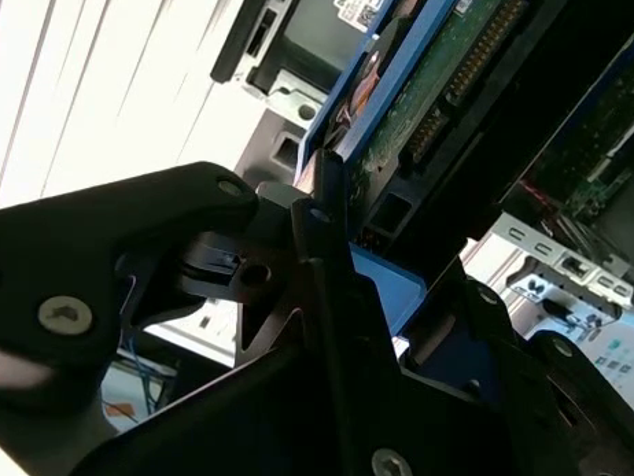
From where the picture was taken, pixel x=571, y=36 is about 11.0 centimetres away.
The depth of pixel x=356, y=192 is 14.8 centimetres.
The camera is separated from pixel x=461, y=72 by 11.9 centimetres.
